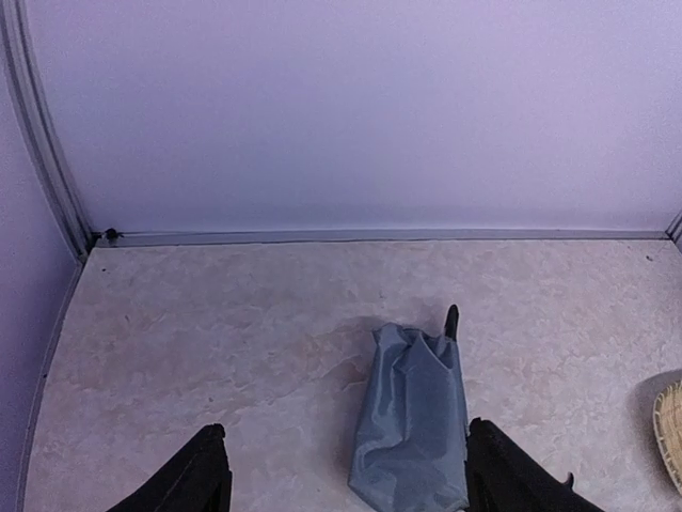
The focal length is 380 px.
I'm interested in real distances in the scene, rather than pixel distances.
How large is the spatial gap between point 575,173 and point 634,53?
0.22 meters

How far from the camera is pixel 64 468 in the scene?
0.25m

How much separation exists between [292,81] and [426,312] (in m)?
0.30

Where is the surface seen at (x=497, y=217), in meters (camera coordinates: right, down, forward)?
(0.250, -0.061, 0.564)

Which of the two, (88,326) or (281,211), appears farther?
(281,211)

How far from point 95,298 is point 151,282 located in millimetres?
77

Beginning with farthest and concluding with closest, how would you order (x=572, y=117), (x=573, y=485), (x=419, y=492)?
(x=572, y=117) → (x=573, y=485) → (x=419, y=492)

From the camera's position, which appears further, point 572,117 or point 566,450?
point 572,117

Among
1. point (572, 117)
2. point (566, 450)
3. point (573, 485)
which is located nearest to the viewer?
point (573, 485)

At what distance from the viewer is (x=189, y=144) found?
0.41 metres

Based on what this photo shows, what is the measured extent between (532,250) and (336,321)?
33.0 centimetres

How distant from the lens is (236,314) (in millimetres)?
406

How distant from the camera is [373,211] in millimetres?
524

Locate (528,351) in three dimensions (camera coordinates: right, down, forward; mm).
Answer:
(224, 113, 403)

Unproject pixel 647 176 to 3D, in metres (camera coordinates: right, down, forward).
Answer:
(0.578, -0.150, 0.537)

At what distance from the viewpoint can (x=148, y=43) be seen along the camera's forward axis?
31.6cm

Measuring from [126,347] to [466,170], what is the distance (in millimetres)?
481

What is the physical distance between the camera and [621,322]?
44.3cm

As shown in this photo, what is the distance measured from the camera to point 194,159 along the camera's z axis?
0.43 meters

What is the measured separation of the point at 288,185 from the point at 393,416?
0.31m

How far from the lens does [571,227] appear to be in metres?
0.60

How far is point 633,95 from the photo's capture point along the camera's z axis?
41.6 cm

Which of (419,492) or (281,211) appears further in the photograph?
(281,211)
